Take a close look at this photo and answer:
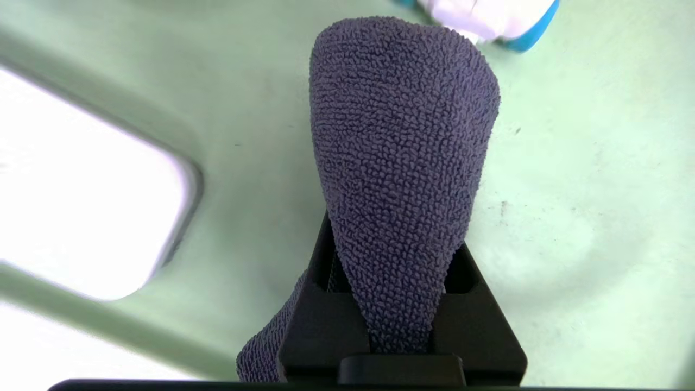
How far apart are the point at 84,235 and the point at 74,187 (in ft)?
0.060

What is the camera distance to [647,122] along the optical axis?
0.158 m

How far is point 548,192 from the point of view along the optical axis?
160 millimetres

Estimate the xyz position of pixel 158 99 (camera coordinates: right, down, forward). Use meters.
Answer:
(-0.087, -0.046, 0.158)

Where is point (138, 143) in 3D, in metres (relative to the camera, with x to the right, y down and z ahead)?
(-0.079, -0.021, 0.131)

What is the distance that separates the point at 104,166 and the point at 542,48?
18.8 cm

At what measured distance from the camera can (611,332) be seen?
0.162 metres

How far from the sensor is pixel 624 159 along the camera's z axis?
0.522ft

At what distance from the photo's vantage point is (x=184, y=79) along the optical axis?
0.159 m

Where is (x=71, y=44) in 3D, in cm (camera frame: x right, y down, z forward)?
(-12.6, -7.0, 15.8)

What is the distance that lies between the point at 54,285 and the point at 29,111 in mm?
78

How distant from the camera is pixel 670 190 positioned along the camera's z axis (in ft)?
0.522

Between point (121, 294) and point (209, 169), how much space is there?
2.40 inches

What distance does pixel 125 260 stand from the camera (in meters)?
0.134

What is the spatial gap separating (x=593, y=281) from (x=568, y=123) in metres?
0.074

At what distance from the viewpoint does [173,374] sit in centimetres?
15.6

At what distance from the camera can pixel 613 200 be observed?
0.525 feet

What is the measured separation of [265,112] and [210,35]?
4.3 cm
